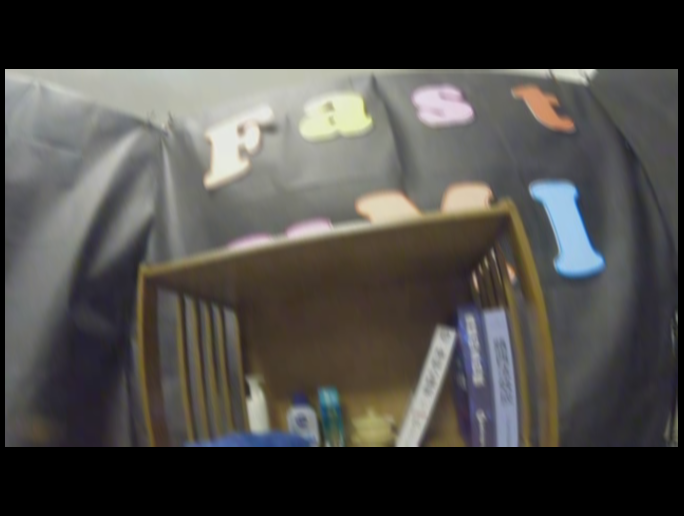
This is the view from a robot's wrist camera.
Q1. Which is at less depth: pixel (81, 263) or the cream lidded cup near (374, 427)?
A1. The cream lidded cup near (374, 427), it seems.

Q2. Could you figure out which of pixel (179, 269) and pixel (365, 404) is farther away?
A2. Pixel (365, 404), by depth.

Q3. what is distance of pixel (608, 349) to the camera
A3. Estimated at 63.9 centimetres.

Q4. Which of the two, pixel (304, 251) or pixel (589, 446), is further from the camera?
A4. Pixel (589, 446), I'd say.

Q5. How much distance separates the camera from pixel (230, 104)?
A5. Maybe 120.2 centimetres.

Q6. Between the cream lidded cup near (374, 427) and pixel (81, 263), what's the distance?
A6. Around 81.9 centimetres.

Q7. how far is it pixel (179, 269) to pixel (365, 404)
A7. That's roughly 47.9 centimetres.

